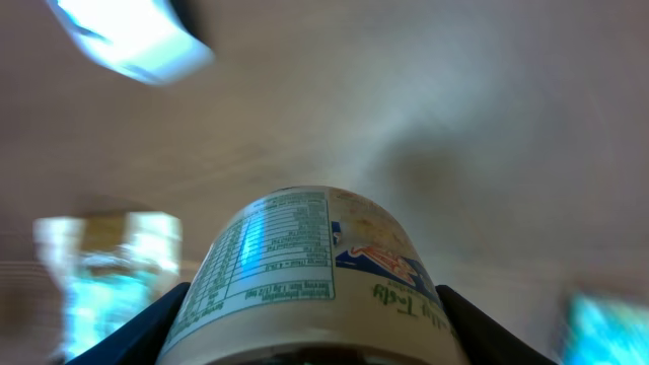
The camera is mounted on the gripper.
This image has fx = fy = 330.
* **pixel <82, 18> distance from viewpoint:** 11 inches
* **pixel <176, 282> distance to camera:** 15 inches
* **distance camera to pixel <49, 164>:** 16 inches
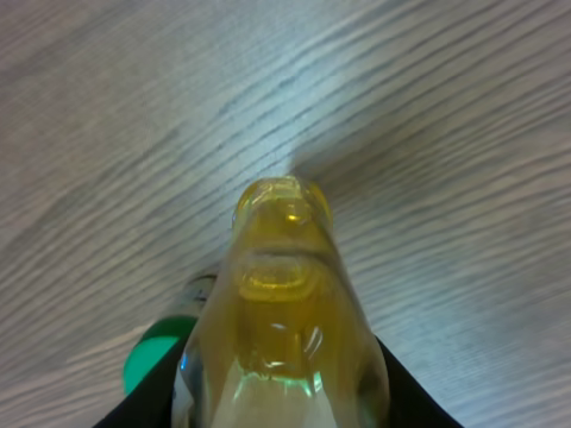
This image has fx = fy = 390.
* **pixel <446, 290> distance from viewpoint:** 11 inches
* **pixel <472, 262> distance to camera:** 10 inches
* **distance camera to pixel <224, 136>:** 10 inches
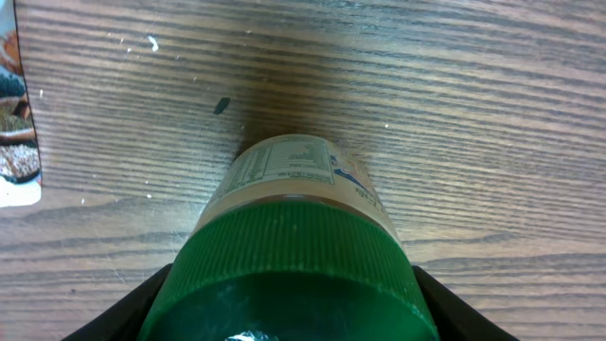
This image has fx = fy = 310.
* **pixel <301, 75> distance from viewpoint:** 5 inches
* **pixel <95, 314> distance to camera:** 7 inches
* **distance camera to pixel <363, 92>:** 5 inches
